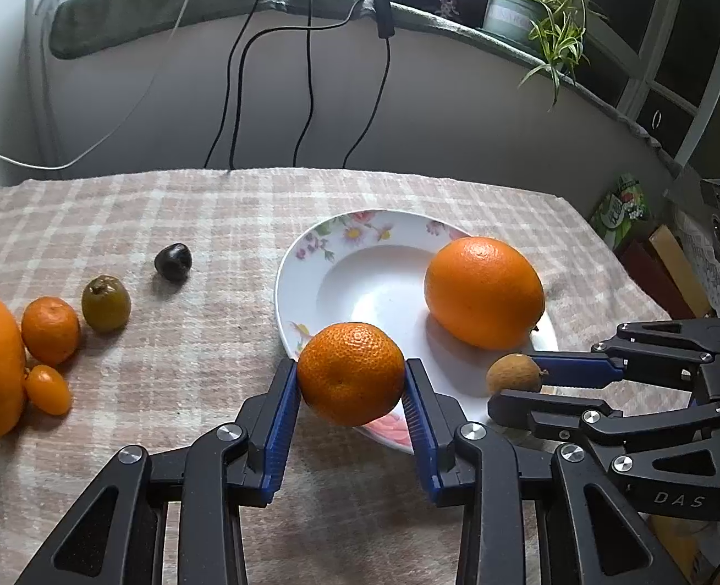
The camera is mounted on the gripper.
1. Range to the large orange located at x=484, y=293?
1) 38 mm
2) 81 mm
3) 173 mm
4) 18 mm
3
2. Need to know the nearer one: the point at x=533, y=463 or the small brown fruit located at x=515, y=374.
1) the point at x=533, y=463
2) the small brown fruit located at x=515, y=374
1
3. Of the point at x=534, y=400 and the green-brown fruit located at x=106, y=304, which one is farther from the camera?
1) the green-brown fruit located at x=106, y=304
2) the point at x=534, y=400
1
4. Estimate the camera's range to the white floral plate located at x=303, y=268.
1) 193 mm
2) 135 mm
3) 274 mm
1
5. closest to cam between the point at x=416, y=111 and the point at x=322, y=550?
1) the point at x=322, y=550
2) the point at x=416, y=111
1
6. Measure the small brown fruit located at x=515, y=374 to the green-brown fruit located at x=106, y=304, straight line.
1) 213 mm
2) 145 mm
3) 313 mm
1
